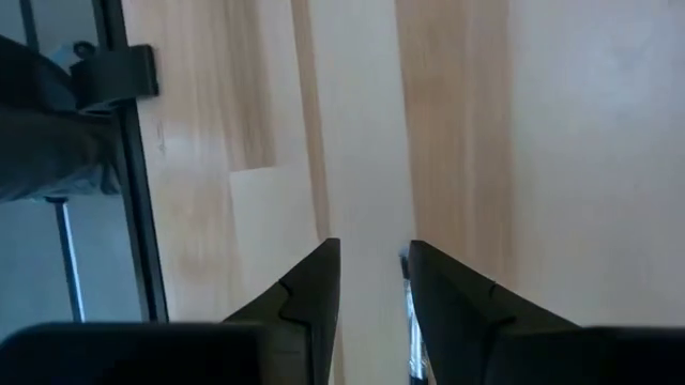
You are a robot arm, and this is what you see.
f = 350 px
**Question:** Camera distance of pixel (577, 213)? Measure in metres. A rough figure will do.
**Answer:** 0.12 m

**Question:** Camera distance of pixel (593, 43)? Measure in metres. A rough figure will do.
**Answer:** 0.11 m

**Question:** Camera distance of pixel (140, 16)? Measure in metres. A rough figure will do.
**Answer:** 0.18 m

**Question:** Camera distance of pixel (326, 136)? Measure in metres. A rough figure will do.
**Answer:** 0.15 m

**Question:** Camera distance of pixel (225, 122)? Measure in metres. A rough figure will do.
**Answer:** 0.16 m

